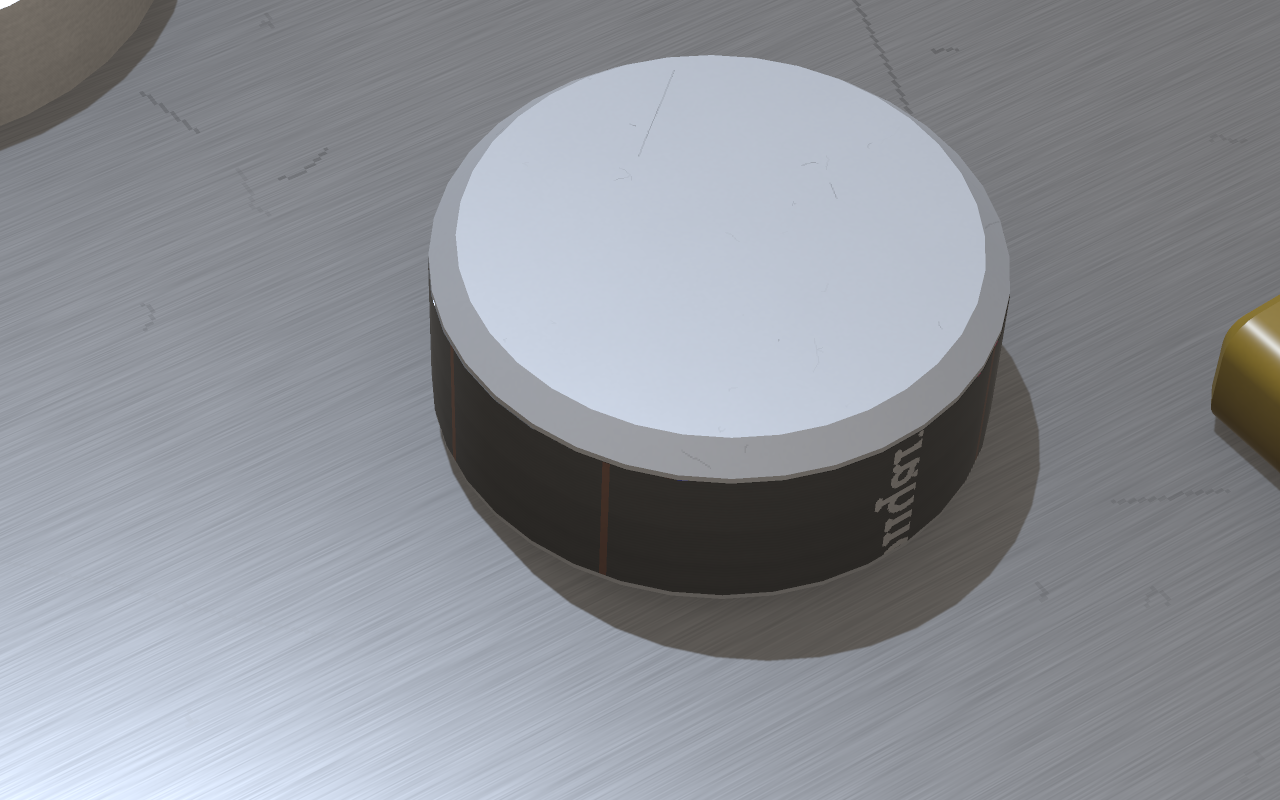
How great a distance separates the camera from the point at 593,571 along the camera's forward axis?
458 millimetres

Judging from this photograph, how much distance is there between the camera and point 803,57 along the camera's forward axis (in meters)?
0.538

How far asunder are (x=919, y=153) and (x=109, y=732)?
146mm

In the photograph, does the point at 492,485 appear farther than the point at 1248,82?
No

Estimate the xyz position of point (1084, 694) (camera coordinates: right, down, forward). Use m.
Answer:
(0.063, 0.042, 0.452)

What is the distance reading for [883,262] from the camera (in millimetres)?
459

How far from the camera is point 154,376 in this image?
0.487 m

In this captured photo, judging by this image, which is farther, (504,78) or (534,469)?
(504,78)

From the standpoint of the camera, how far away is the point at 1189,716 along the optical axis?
0.450 meters

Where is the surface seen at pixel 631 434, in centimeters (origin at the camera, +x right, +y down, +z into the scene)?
(-0.1, 0.5, 43.7)

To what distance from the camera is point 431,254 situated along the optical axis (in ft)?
1.516

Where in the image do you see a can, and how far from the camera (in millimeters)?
[715,325], 450 millimeters

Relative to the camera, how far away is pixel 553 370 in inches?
17.44

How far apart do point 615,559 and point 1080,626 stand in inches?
2.69

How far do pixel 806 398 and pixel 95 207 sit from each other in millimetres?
134

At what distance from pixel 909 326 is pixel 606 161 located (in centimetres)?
5.4

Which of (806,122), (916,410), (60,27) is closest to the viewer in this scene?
(916,410)

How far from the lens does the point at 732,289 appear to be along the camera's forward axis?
0.454 metres
